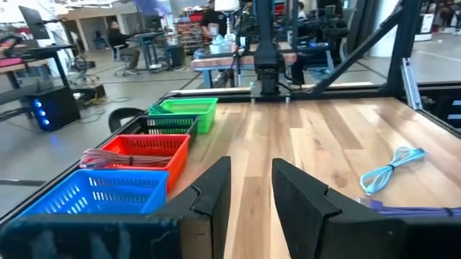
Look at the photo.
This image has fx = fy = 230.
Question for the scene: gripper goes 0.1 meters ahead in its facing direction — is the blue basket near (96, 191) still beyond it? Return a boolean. true
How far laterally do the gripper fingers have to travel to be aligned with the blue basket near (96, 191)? 22.6 centimeters to the left
